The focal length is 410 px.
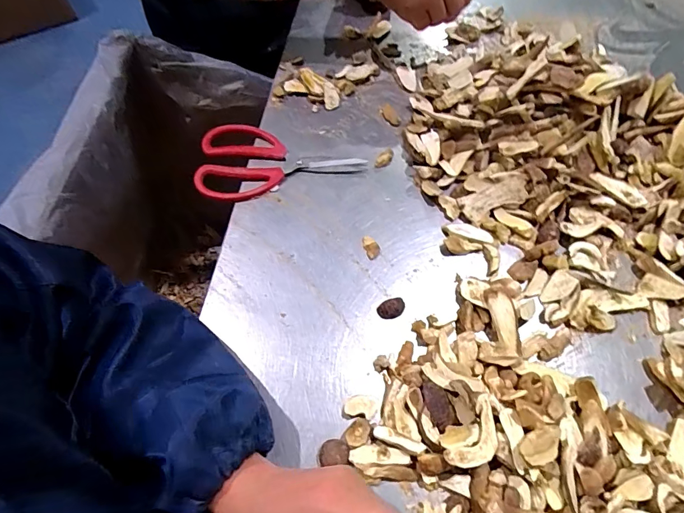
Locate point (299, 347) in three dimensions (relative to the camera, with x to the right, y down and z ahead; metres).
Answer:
(-0.039, 0.084, 0.382)

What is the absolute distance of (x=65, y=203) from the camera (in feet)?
1.71

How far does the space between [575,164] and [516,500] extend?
341 millimetres

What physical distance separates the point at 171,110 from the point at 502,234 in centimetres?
61.7

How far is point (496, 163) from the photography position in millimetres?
471

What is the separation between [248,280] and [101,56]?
452mm

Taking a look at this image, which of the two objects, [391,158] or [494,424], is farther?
[391,158]

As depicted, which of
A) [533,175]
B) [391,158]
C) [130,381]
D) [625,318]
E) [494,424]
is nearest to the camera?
[130,381]

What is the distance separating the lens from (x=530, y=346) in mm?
374

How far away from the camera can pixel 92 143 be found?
0.56m

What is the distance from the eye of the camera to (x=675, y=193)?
17.15 inches

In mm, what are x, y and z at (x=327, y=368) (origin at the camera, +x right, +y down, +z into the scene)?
(-13, 101, 371)

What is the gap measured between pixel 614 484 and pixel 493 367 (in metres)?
0.12

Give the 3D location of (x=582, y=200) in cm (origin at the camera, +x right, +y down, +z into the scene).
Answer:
(25.4, -5.9, 43.5)

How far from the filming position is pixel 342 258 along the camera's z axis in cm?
42.5

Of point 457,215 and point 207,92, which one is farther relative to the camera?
point 207,92

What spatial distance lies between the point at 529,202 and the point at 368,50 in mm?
312

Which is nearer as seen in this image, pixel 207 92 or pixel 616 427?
pixel 616 427

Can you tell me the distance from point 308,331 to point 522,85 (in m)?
0.37

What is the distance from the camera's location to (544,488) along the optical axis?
31.8cm

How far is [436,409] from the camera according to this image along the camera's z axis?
0.33 m

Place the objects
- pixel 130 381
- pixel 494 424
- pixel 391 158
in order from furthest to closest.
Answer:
pixel 391 158 > pixel 494 424 > pixel 130 381

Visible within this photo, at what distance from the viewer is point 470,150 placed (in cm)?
47.4
